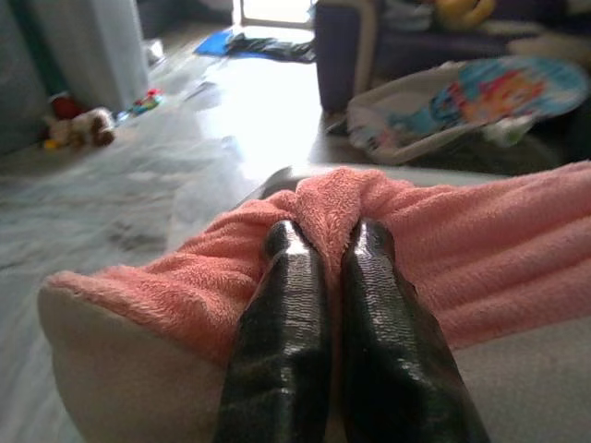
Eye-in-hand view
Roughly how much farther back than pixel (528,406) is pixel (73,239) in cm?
96.7 centimeters
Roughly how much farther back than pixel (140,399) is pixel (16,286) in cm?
86.3 centimeters
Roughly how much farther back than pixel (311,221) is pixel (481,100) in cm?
106.9 centimeters
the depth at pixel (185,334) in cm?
7.5 centimeters
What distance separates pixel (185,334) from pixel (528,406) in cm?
6.8 centimeters
